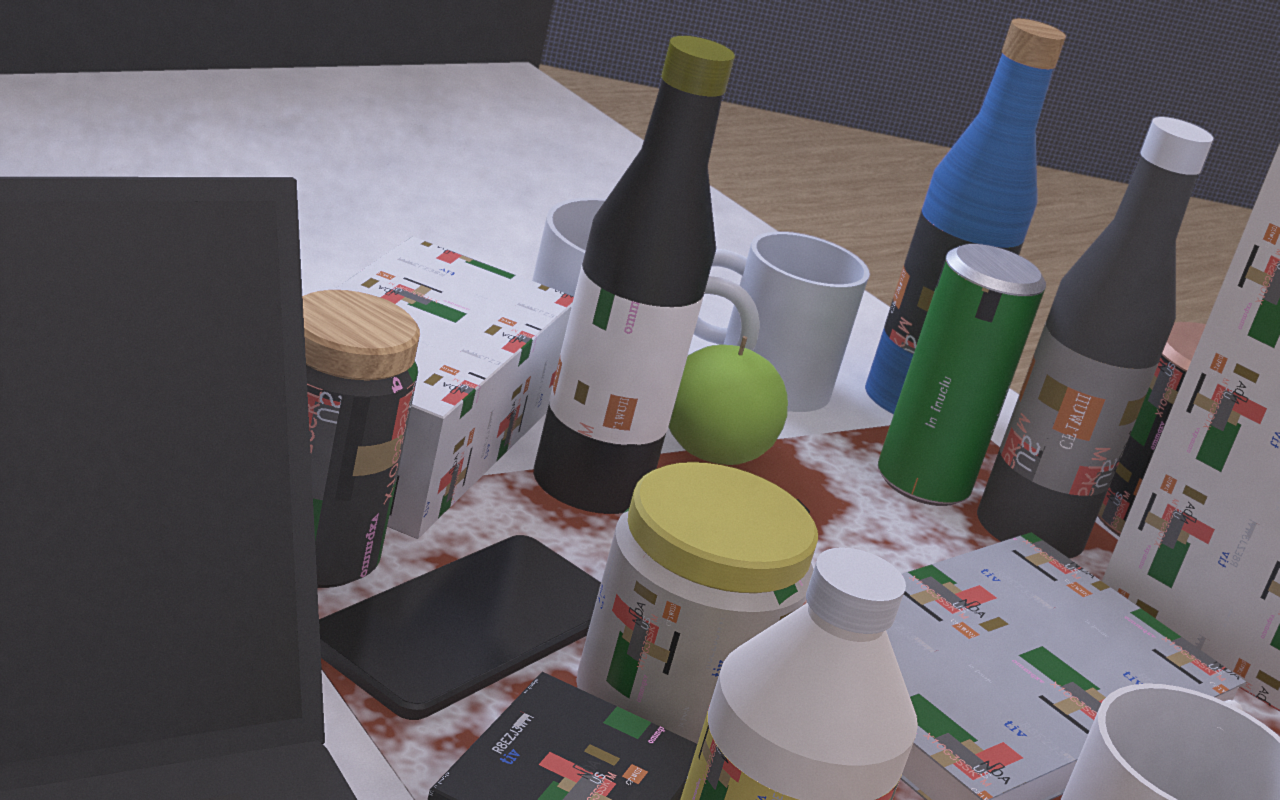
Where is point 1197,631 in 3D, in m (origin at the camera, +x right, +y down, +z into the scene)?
(0.274, 0.114, 0.963)

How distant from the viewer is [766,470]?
3.412ft

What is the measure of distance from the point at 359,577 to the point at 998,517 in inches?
14.06

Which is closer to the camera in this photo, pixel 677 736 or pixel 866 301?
pixel 677 736

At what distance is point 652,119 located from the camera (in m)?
0.894

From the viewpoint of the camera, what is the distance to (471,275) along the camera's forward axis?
3.315ft

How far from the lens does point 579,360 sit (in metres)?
0.933

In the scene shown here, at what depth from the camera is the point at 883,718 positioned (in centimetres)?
63.6

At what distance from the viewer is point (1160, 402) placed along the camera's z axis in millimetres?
1032

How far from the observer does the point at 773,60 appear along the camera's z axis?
346.7cm

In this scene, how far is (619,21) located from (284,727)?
9.159 feet

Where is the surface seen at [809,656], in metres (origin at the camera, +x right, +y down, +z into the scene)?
(0.055, 0.083, 0.633)

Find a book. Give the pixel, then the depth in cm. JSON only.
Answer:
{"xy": [1023, 668], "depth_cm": 88.9}

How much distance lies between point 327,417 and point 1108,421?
40.8cm

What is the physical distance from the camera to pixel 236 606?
0.727 metres

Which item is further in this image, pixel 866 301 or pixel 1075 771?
pixel 866 301

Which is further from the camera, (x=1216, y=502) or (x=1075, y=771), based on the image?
(x=1216, y=502)

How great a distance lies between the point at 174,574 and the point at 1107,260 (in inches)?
19.31

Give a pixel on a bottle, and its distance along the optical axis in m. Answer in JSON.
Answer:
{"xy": [1096, 355], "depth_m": 0.973}
